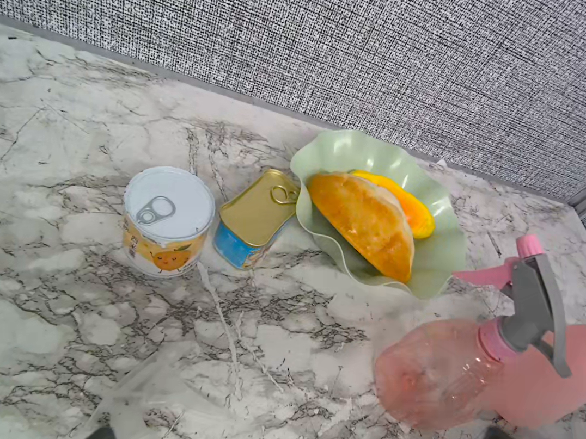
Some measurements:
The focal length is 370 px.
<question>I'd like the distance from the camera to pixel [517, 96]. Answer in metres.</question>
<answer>0.578 m</answer>
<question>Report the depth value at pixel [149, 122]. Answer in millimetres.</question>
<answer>417 mm</answer>
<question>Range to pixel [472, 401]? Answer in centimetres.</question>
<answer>28.9 cm</answer>
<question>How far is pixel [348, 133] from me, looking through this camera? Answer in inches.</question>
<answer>18.6 in</answer>
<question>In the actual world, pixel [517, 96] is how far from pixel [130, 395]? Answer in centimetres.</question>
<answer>64.0 cm</answer>
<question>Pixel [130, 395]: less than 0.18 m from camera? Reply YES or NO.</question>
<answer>NO</answer>
